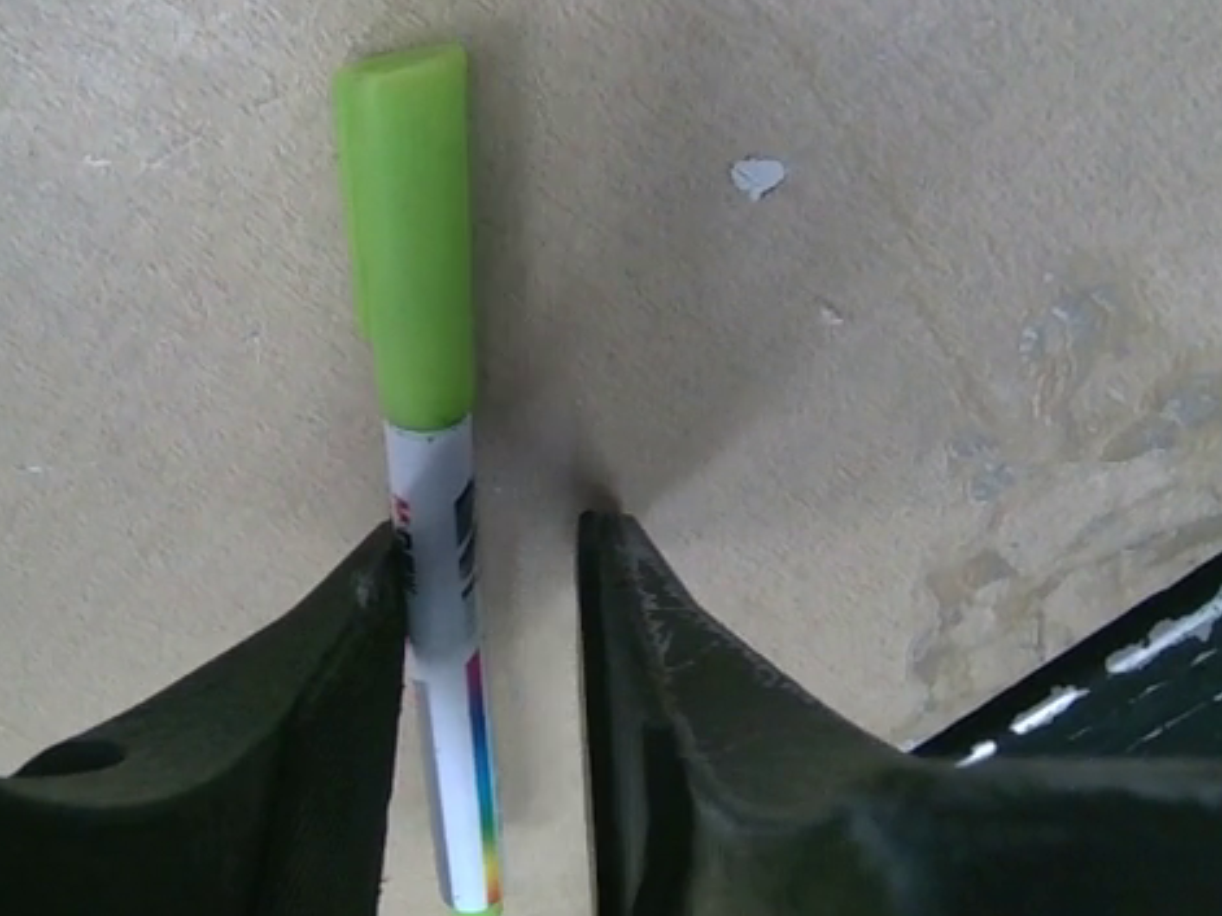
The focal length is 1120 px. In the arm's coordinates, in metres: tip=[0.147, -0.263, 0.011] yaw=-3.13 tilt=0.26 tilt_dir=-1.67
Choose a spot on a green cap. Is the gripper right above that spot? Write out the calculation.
Green cap: pixel (398, 89)
Spot straight below the gripper: (513, 525)
Gap right in the image ≈ -0.009 m
Gap up in the image ≈ 0.064 m
Image right, in the arm's axes = (cos(yaw), sin(yaw)) = (cos(-3.13), sin(-3.13)) = (-1.000, -0.012)
Image up, in the arm's axes = (-sin(yaw), cos(yaw)) = (0.012, -1.000)
Move = gap right * image right + gap up * image up = -0.009 * (-1.000, -0.012) + 0.064 * (0.012, -1.000) = (0.010, -0.064) m
Target = tip + move = (0.147, -0.263) + (0.010, -0.064) = (0.157, -0.327) m
Distance to move = sqrt(0.010^2 + (-0.064)^2) = 0.065 m
Lined up (within 0.02 m)? 0.065 >= 0.02, so no
